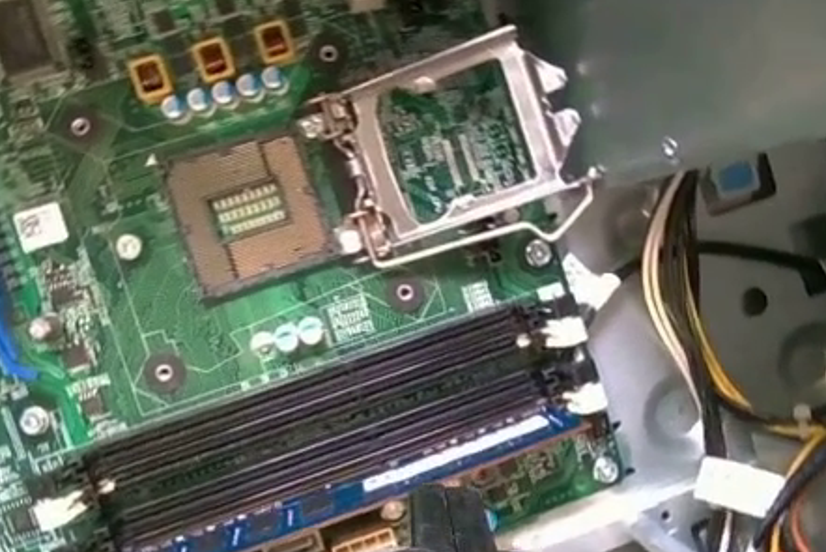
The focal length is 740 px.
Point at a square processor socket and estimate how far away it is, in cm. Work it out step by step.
Location: (245, 203)
Edge pixels: (226, 146), (271, 277)
Span in pixels = √((271 − 226)² + (277 − 146)²) = 139 px
Physical span ≈ 4.0 cm
Depth = focal length × physical span / span in pixels = 740 × 4.0 / 139 = 21.3 cm
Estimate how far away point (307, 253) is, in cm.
22.0
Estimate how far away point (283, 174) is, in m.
0.22
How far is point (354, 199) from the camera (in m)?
0.22
